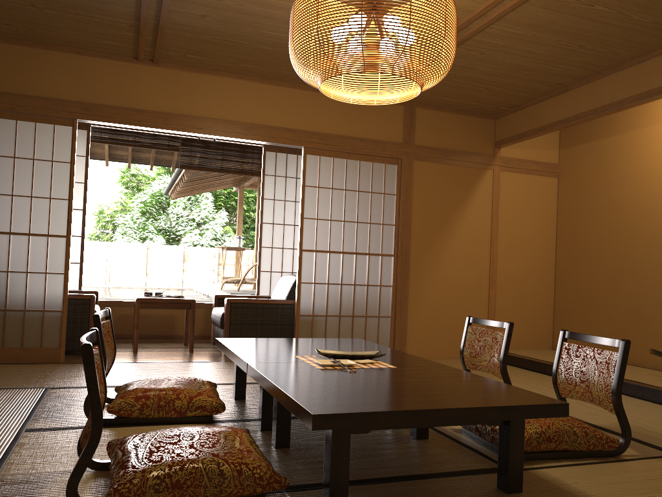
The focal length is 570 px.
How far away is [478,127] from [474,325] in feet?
6.61

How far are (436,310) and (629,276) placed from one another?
1782mm

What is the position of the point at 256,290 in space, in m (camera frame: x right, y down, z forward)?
(-0.87, 0.36, 6.76)

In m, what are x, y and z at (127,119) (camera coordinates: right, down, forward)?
(-1.67, -1.15, 4.69)

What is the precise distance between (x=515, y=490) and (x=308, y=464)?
0.82 m

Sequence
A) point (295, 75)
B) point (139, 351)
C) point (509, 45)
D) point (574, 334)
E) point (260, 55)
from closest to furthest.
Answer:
1. point (574, 334)
2. point (509, 45)
3. point (260, 55)
4. point (295, 75)
5. point (139, 351)

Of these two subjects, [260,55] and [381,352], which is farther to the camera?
[260,55]

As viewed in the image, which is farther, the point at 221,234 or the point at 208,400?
the point at 221,234

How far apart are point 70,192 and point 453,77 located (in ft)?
10.8

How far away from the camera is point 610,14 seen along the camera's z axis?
3.61 metres

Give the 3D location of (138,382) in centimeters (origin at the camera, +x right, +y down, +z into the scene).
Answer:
(-106, 67, 315)

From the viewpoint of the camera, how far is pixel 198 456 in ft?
6.34

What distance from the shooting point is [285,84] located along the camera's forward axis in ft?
16.9

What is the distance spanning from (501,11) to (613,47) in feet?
3.57

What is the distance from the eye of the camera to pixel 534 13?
365cm

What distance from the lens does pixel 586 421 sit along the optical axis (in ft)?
11.0

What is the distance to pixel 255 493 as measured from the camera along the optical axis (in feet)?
6.29

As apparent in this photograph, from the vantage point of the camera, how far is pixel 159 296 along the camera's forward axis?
18.1 feet

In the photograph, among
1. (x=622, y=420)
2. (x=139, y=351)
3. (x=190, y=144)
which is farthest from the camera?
(x=190, y=144)

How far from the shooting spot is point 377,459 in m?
2.49

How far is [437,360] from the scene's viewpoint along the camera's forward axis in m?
5.55

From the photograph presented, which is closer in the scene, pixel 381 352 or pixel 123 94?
pixel 381 352

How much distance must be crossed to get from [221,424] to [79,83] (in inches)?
124
